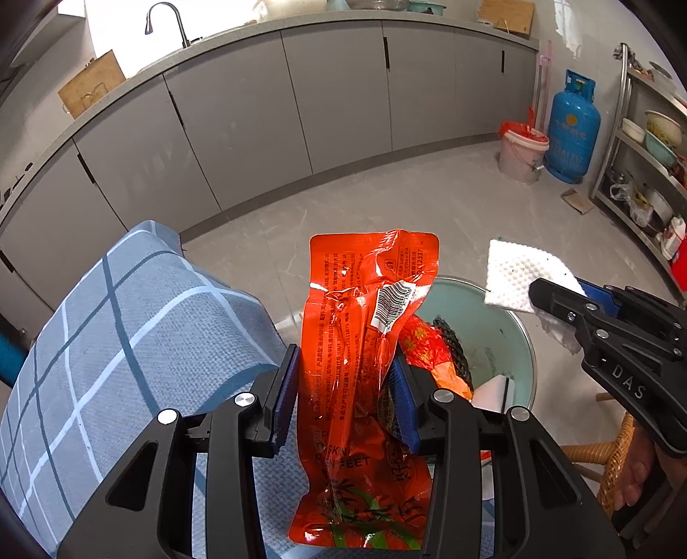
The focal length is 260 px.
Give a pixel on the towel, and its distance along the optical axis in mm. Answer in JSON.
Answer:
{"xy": [515, 275], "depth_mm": 138}

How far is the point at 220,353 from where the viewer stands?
0.164m

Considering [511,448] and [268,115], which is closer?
[511,448]

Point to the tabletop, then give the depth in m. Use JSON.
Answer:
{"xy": [128, 327], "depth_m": 0.189}

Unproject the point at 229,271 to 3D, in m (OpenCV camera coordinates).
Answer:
(-0.407, -0.041, 0.912)

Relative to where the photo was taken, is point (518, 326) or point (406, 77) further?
point (406, 77)

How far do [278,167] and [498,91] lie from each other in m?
1.323

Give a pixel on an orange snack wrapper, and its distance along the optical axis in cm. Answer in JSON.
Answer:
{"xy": [365, 344], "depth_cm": 10.8}

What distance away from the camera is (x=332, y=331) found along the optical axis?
0.379ft

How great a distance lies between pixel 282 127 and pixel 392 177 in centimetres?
53.4

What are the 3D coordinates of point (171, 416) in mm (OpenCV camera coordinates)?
(-51, 40, 61)

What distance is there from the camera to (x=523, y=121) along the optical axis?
49.06 inches

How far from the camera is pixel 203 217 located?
994 mm

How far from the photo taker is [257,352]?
177mm

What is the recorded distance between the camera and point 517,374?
0.236 metres

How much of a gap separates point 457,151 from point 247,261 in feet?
4.073

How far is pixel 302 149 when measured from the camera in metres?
0.974

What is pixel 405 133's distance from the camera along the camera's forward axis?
108.7 cm

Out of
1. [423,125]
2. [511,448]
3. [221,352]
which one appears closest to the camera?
[511,448]

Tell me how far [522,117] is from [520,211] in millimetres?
984
